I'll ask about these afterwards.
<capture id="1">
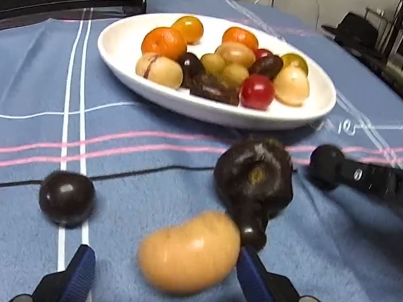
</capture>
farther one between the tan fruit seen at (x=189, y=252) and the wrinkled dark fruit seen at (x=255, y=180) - The wrinkled dark fruit.
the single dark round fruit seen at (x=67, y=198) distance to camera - 5.2 inches.
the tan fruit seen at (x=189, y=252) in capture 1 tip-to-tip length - 1.8 inches.
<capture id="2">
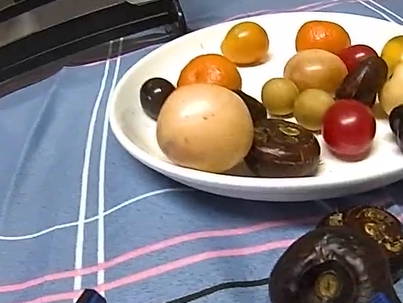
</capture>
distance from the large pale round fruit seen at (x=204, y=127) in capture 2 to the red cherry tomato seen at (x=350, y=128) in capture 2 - 3.2 inches.
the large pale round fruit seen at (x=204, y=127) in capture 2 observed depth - 6.7 inches.
